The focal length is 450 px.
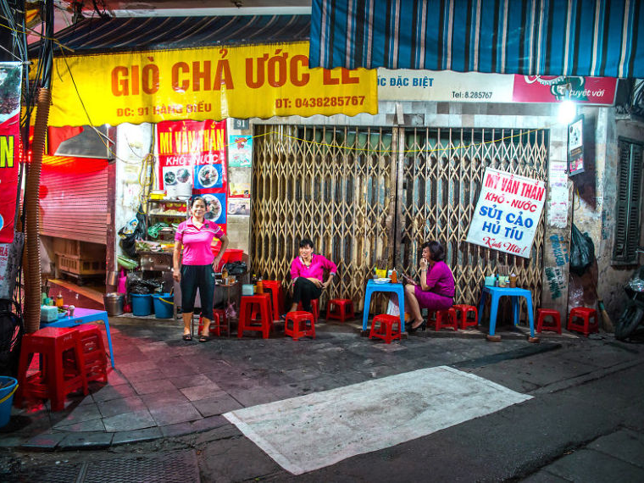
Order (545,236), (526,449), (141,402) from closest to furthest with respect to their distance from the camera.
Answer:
(526,449) → (141,402) → (545,236)

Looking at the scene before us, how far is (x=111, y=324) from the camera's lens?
7175 mm

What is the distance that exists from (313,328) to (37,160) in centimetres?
393

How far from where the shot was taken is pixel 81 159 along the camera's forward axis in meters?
9.61

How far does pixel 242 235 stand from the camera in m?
7.71

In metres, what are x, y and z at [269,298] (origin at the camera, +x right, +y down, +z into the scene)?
(-0.77, 0.83, 6.55)

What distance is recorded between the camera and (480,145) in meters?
7.63

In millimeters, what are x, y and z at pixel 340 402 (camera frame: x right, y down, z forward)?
(170, 1500, 4207)

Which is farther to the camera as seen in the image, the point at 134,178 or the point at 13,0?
the point at 134,178

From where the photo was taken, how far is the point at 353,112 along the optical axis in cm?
469

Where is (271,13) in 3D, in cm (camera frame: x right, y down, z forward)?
(-83, -374, 738)

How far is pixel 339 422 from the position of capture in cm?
378

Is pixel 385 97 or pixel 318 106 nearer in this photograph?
pixel 318 106

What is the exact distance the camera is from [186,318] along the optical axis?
6.26 meters

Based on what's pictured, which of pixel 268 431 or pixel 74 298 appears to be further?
pixel 74 298

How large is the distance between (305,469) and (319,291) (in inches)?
166

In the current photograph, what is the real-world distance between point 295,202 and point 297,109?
3110mm

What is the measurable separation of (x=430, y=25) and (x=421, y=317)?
422 cm

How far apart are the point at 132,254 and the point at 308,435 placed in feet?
18.8

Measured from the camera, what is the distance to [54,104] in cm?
530

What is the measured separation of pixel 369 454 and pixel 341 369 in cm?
189

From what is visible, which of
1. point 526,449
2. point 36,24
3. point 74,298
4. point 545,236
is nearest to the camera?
point 526,449

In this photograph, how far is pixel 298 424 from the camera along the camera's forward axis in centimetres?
372
